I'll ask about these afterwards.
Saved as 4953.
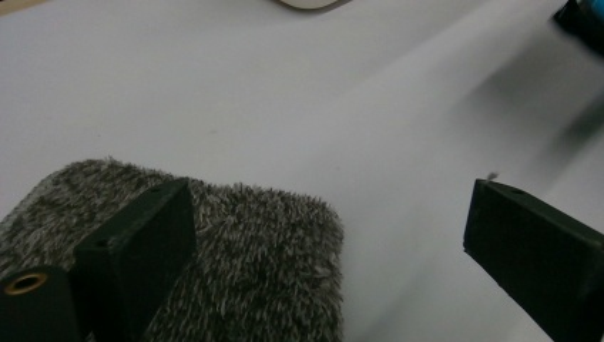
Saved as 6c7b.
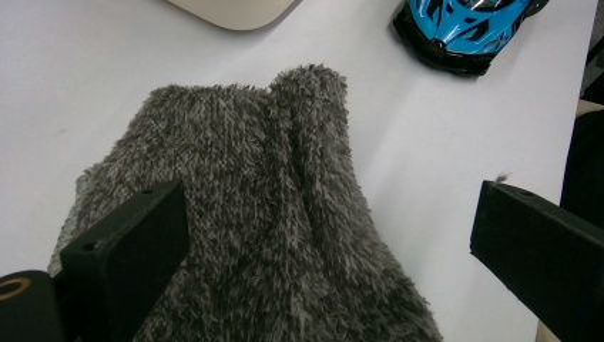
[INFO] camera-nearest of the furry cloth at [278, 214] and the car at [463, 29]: the furry cloth
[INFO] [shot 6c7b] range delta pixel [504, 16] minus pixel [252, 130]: 4.5 centimetres
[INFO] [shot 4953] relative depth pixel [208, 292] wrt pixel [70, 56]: -13.4 centimetres
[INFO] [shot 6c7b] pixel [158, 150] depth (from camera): 13.1 centimetres
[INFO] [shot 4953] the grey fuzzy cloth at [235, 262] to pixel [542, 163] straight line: 17.8 centimetres
